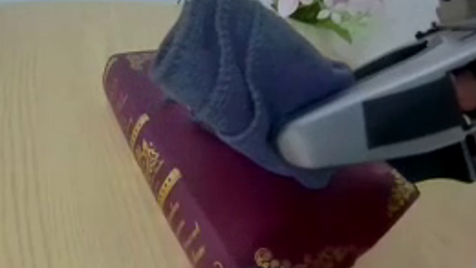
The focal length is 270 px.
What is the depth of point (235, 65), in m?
0.10
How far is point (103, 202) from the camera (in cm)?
15.8
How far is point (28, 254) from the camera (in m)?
0.12
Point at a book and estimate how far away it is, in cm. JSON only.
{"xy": [233, 213], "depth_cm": 13.2}
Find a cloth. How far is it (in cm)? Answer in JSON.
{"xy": [229, 61], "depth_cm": 10.2}
